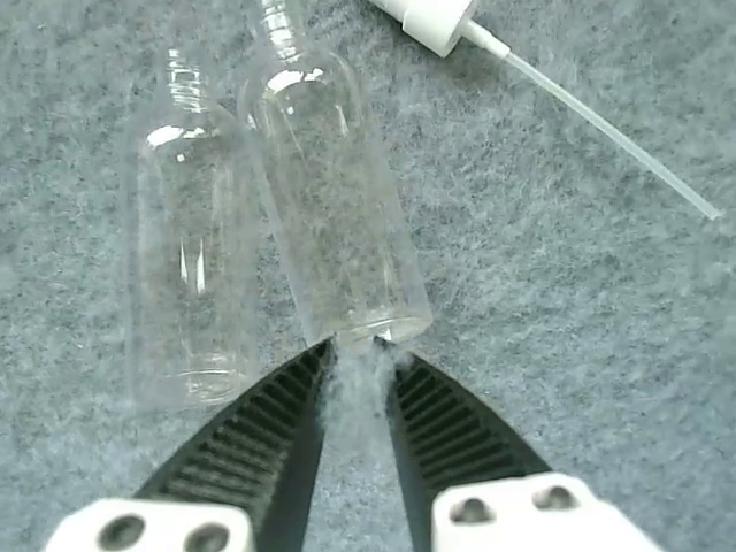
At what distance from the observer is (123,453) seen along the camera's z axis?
202mm

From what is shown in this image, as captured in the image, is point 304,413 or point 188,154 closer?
point 304,413

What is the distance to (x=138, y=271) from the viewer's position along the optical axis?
196 millimetres

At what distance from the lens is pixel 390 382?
119 mm

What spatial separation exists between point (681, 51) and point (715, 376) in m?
0.11

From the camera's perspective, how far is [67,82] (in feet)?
0.63

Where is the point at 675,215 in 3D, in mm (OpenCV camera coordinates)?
(103, -19, 175)

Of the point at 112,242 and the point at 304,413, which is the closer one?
the point at 304,413

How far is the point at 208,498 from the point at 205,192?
0.431 ft

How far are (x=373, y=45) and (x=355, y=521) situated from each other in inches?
6.76

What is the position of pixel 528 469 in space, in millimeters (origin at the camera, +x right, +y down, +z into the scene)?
(27, 33, 87)

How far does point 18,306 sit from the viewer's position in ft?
0.66

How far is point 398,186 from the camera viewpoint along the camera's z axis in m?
0.18

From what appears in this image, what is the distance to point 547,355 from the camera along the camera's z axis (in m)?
0.18

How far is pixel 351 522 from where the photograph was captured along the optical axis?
19.4 centimetres

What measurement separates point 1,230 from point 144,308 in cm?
6.4

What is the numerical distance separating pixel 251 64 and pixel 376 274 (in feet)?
0.28

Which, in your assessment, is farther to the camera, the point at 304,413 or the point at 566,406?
the point at 566,406

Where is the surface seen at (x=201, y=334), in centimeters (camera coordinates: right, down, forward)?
(-6.3, 2.3, 19.5)

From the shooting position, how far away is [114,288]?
0.648 ft
